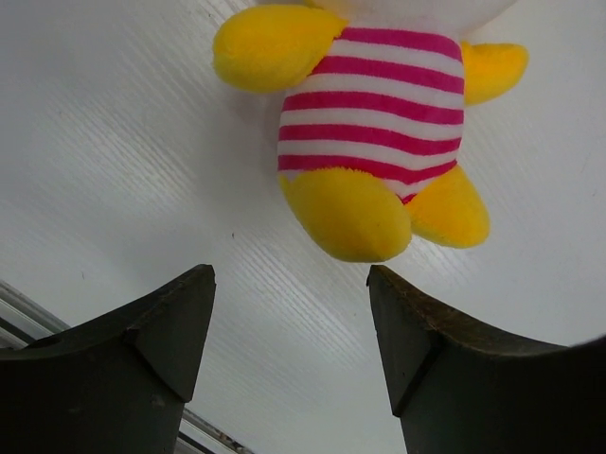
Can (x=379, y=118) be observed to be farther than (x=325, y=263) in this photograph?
No

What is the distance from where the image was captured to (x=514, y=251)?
0.801 ft

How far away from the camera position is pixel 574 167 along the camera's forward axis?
0.754 feet

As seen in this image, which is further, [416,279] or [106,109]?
[416,279]

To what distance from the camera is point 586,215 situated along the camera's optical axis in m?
0.243

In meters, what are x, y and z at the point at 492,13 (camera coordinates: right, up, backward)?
(0.070, 0.081, -0.136)

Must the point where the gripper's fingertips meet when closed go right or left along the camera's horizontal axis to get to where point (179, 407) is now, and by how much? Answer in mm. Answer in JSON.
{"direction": "left", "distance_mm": 32}

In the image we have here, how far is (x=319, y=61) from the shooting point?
0.130 metres

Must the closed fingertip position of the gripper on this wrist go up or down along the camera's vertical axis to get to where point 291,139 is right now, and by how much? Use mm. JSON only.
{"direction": "up", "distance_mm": 52}

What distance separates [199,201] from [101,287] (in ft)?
0.245

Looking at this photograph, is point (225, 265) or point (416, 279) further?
point (416, 279)

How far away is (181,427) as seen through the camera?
11.1 cm

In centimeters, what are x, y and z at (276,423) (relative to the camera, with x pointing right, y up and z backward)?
(-2.0, -13.5, -26.1)

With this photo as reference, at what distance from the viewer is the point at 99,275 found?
20.5cm

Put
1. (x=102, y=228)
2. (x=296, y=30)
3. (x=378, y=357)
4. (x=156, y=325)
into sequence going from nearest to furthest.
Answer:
(x=156, y=325), (x=296, y=30), (x=102, y=228), (x=378, y=357)

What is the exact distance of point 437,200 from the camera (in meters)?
0.158

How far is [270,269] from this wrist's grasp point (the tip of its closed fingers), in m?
0.072

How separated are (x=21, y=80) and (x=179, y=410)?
16.5 cm

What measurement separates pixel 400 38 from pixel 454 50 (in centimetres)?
2.6

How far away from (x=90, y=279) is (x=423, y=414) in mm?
191

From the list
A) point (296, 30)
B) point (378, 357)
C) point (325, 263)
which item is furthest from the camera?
point (378, 357)

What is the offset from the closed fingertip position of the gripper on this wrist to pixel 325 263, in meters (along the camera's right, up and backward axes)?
(0.018, -0.002, -0.075)

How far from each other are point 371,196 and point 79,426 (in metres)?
0.102

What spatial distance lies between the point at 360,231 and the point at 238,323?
13.1 cm

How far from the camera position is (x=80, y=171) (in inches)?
7.31

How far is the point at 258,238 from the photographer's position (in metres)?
0.213

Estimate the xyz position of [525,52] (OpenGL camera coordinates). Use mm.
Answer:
(98, 80, -162)
